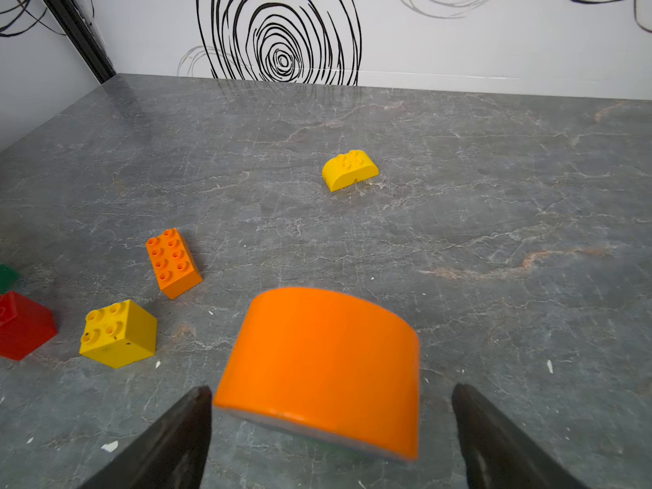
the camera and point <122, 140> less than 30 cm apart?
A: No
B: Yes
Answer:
A: No
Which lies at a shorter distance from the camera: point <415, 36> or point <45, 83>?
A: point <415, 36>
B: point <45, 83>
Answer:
A: point <415, 36>
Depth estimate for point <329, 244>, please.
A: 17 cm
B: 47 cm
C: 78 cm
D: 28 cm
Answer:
D: 28 cm
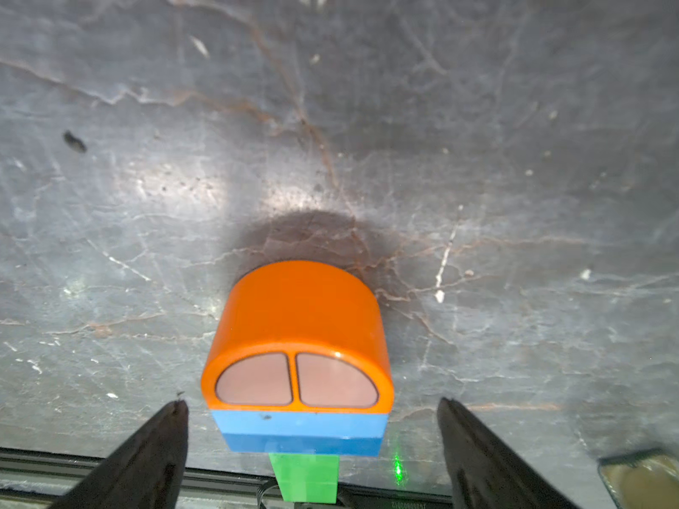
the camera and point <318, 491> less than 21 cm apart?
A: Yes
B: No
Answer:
A: Yes
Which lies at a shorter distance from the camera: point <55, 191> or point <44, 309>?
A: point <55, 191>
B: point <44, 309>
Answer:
A: point <55, 191>
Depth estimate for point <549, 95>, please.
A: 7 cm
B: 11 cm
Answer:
A: 7 cm
